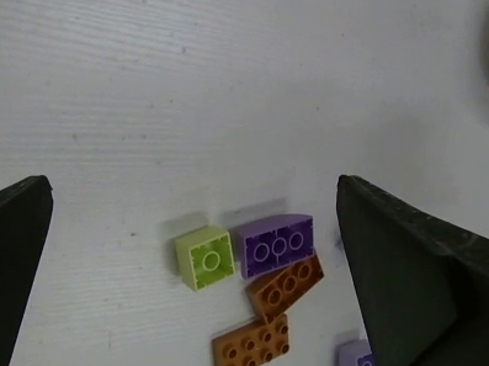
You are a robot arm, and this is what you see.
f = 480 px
From the fingertips, how far forward (along the gripper axis) is the yellow-green lego at pixel 203,250? (in centimeters) Format: JSON
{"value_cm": 5.8}

Would moving the gripper 6 centimetres in its pointing direction leave it still before the purple lego at pixel 272,243? Format: JSON
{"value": true}

In this wrist-cam shot, is the purple lego at pixel 272,243 right of the fingers? Format: JSON
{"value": true}

